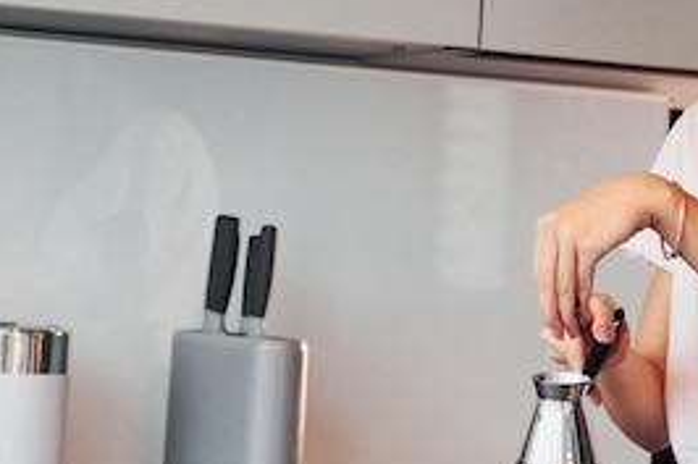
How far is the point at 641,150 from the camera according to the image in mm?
2749

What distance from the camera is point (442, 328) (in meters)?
2.65

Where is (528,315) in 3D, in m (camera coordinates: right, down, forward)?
(0.21, 0.10, 2.69)

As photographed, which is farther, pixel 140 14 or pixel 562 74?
pixel 562 74

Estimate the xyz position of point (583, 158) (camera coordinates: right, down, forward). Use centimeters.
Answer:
(28, -9, 272)

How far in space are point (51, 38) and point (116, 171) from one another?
159 mm

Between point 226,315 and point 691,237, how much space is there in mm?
937

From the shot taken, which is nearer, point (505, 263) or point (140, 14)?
point (140, 14)

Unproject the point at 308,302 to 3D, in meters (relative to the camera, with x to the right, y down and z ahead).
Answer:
(-0.05, 0.08, 2.59)

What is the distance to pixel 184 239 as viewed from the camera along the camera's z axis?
2537 mm

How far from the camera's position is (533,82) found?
2744mm

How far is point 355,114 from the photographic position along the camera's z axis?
8.53 feet

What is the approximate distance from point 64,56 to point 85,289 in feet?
0.82

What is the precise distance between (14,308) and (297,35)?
0.42m

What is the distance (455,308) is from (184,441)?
404 mm

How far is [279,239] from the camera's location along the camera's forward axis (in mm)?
2581

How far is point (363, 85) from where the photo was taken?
2603mm

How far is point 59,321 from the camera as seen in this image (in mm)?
2482

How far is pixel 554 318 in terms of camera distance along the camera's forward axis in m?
1.69

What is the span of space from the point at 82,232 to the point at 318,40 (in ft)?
1.07
